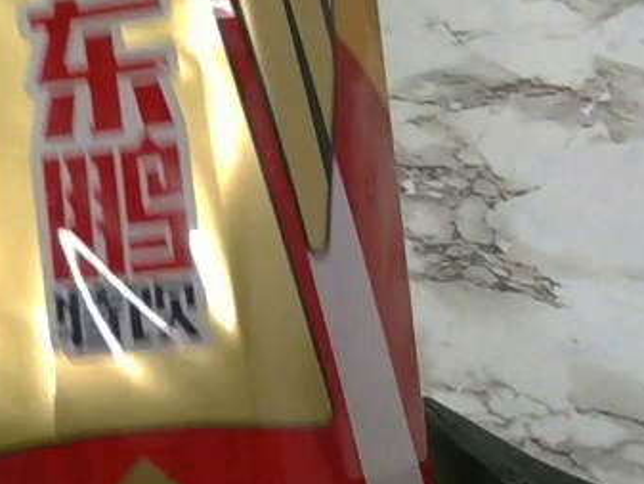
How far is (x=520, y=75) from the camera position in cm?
42.9

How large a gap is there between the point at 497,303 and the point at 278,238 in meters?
0.31

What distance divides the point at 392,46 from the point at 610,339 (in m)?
0.19

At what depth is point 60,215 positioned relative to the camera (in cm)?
8.0

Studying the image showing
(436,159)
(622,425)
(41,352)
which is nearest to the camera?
(41,352)

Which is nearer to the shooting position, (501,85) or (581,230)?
(581,230)

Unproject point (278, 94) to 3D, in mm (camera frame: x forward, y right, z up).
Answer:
(87, -5, 15)

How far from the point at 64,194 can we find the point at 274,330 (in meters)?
0.03

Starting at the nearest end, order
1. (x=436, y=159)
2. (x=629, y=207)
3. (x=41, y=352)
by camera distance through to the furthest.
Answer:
(x=41, y=352), (x=629, y=207), (x=436, y=159)

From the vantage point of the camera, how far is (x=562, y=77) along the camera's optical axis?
0.42 m

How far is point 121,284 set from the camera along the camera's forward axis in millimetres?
80

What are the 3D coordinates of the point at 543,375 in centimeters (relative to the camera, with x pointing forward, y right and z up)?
(36.9, 9.2, -5.8)

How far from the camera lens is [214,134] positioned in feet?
0.28

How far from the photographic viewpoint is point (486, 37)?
17.46 inches

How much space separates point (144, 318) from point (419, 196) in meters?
0.34

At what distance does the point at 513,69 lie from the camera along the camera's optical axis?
43.2 cm

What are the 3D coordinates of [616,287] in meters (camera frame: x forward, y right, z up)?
(0.376, 0.123, -0.021)

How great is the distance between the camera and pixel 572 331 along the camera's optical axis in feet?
1.23

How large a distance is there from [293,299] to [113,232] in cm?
1.9

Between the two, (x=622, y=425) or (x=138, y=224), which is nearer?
(x=138, y=224)

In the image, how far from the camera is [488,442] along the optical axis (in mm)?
120

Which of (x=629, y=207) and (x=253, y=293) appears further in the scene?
(x=629, y=207)

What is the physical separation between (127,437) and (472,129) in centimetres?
36.6
